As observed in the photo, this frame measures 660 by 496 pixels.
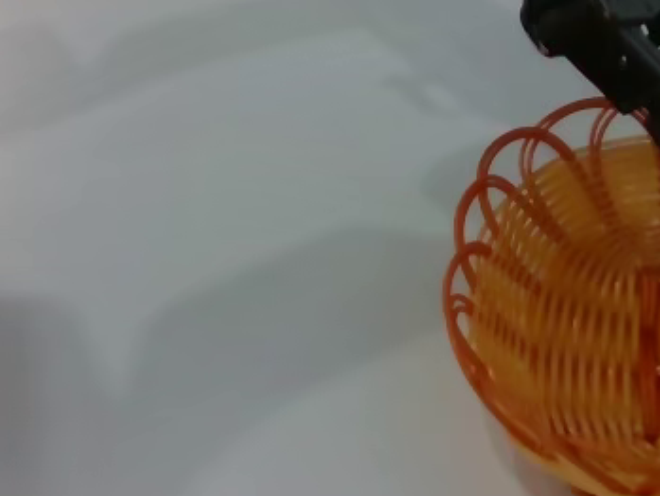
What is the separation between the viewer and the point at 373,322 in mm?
377

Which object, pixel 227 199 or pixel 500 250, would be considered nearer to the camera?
pixel 500 250

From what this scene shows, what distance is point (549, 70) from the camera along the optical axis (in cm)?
50.7

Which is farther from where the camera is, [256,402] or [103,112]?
[103,112]

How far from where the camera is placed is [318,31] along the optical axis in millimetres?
568

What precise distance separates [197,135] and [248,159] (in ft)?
0.114

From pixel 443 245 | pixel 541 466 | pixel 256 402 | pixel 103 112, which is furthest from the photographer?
pixel 103 112

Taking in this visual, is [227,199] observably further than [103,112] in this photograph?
No

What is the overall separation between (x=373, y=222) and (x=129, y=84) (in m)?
0.179

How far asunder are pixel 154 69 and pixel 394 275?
215 mm

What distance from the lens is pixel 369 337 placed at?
37.1 cm

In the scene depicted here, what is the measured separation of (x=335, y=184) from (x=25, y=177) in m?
0.136

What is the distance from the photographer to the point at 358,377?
0.356 metres

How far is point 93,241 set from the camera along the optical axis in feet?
1.429

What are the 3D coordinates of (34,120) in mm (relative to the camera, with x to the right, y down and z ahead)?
(-137, -59, 525)

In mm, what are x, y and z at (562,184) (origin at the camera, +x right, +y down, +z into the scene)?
(73, -20, 366)

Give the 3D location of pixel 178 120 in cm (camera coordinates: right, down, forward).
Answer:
(-6.8, -5.7, 50.8)

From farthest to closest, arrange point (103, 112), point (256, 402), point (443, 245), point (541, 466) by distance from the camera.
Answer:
1. point (103, 112)
2. point (443, 245)
3. point (256, 402)
4. point (541, 466)

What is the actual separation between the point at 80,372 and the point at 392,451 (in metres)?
0.110

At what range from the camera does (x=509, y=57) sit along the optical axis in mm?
522

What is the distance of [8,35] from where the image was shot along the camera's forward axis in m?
0.612

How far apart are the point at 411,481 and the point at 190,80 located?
0.914 ft

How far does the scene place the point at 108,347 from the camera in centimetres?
38.1
